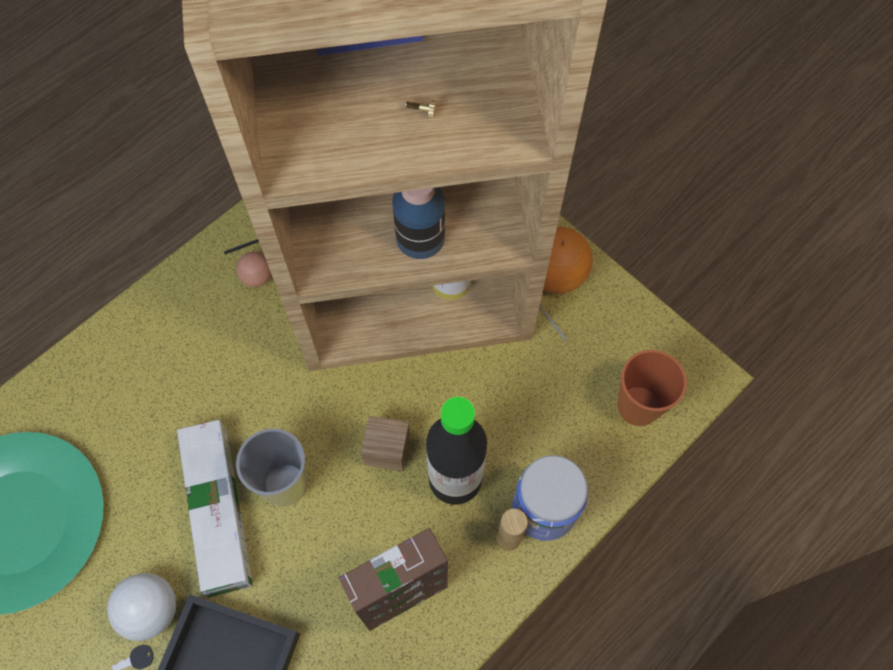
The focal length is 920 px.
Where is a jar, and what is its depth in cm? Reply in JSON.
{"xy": [551, 496], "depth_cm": 91.3}
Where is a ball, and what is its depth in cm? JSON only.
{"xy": [141, 607], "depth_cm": 90.6}
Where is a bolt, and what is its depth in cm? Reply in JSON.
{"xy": [423, 107], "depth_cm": 75.4}
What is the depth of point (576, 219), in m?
1.981
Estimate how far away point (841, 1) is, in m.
2.223
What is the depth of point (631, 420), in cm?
103.5
